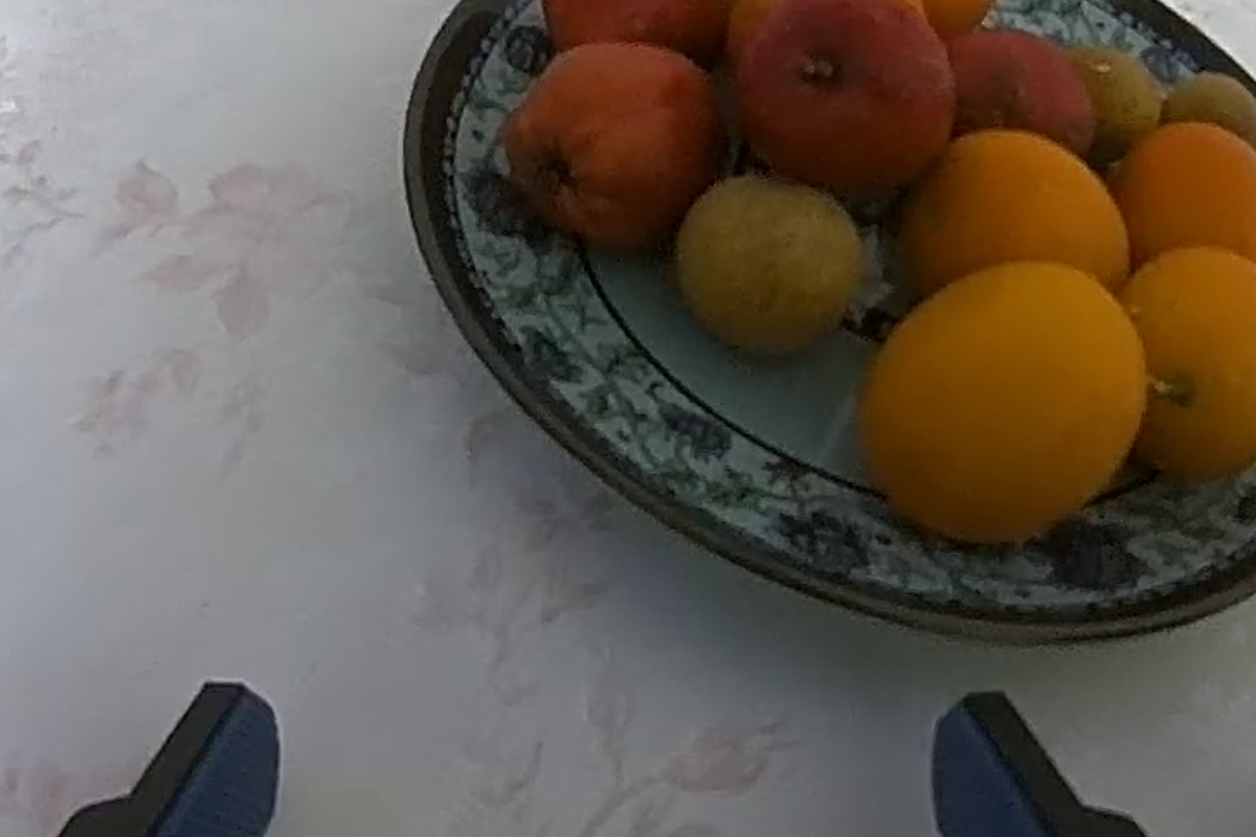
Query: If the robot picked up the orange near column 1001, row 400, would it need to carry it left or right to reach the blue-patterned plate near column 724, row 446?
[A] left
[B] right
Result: A
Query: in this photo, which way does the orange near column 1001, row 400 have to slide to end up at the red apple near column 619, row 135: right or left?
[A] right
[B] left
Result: B
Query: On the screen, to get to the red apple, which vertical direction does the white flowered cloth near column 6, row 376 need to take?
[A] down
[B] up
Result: B
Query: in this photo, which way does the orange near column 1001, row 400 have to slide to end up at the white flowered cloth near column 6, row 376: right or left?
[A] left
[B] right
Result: A
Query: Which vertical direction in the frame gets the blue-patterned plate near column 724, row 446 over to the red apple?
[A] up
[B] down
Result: A
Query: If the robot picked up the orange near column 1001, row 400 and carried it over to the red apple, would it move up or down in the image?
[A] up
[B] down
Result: A
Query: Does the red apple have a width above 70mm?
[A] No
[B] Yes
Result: A
